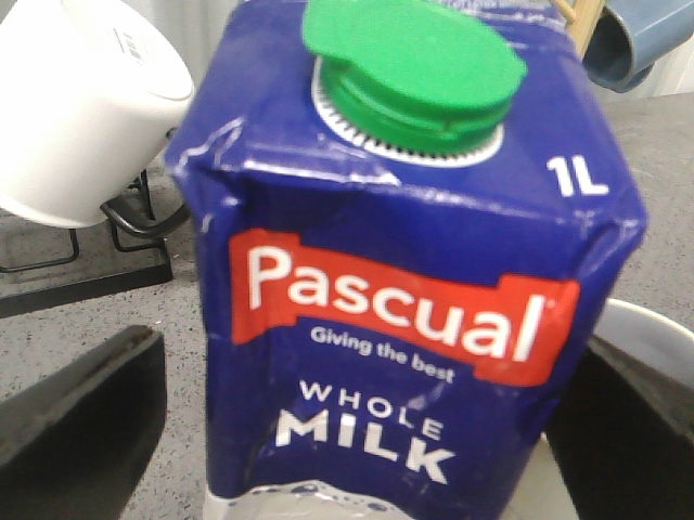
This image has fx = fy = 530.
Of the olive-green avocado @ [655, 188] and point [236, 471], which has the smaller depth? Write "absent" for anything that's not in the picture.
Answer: absent
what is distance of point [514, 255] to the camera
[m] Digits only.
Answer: 0.061
